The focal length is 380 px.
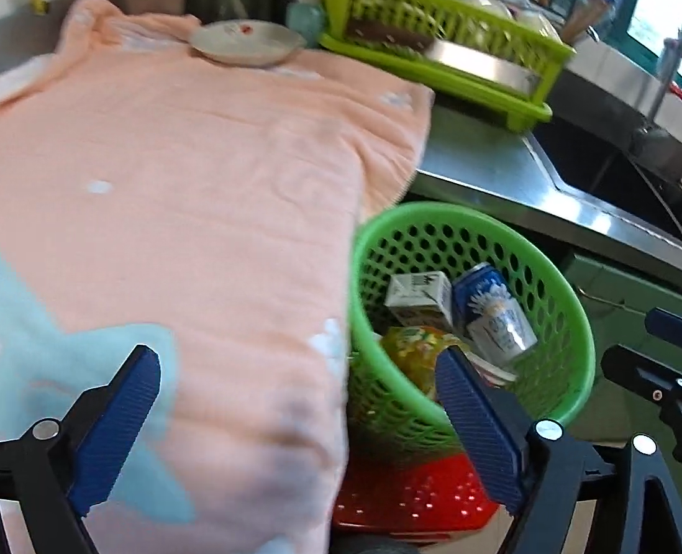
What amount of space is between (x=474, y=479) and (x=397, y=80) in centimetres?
57.1

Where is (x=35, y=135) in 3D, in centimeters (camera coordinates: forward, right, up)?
(28.8, -32.0, 14.6)

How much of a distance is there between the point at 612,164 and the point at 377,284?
817 millimetres

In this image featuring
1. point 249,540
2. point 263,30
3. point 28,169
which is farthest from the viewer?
point 263,30

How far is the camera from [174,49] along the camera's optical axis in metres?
0.481

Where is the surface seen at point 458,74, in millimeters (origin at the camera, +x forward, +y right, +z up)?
(494, 182, 293)

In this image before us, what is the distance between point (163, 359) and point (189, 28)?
0.573 meters

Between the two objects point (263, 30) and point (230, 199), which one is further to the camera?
point (263, 30)

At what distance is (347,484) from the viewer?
1.411ft

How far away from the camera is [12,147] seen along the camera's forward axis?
0.269 metres

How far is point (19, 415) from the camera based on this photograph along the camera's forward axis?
14.1cm

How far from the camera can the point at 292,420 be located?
0.189 meters

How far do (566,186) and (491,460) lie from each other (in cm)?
52.6

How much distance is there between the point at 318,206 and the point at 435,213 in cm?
16.0

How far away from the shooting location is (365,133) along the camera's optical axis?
40.7 cm

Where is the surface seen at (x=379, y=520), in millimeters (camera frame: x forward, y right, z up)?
(408, 57, -305)

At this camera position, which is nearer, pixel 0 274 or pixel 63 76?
pixel 0 274

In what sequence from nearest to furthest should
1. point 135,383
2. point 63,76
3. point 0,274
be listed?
point 135,383
point 0,274
point 63,76

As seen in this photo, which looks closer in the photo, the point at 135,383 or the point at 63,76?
the point at 135,383

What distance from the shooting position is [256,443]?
175 millimetres

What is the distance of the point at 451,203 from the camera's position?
0.420 m

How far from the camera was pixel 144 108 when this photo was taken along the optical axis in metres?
0.353

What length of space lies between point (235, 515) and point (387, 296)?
13.46 inches
